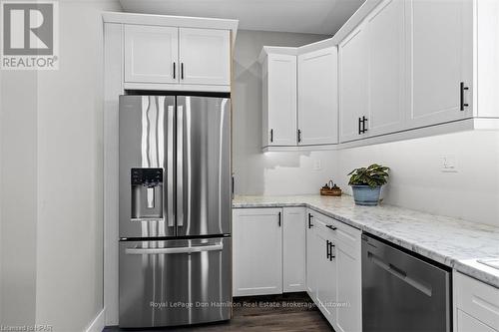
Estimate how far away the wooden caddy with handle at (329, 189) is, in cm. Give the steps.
Edges: (319, 190), (341, 190)
Real size: about 24.7 cm
Apparent size = 341 - 319 = 22 px
Focal length: about 280 px
Distance from the camera = focal length * real size / apparent size = 280 * 24.7 / 22 = 314.4 cm
